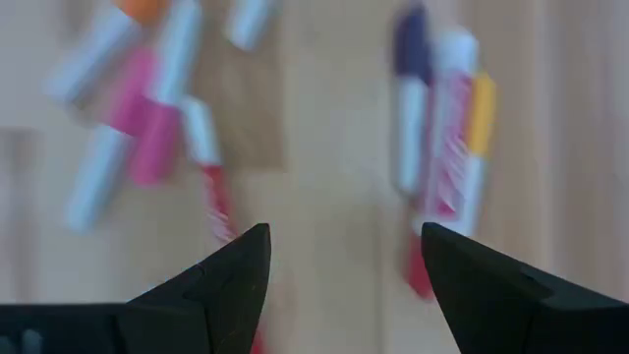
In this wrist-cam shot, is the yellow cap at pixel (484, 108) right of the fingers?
Yep
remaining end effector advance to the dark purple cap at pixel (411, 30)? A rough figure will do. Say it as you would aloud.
Seven centimetres
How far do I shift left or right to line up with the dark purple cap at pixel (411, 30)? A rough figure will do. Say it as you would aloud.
Right three centimetres
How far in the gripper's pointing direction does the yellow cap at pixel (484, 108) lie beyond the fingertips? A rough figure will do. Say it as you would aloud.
Five centimetres
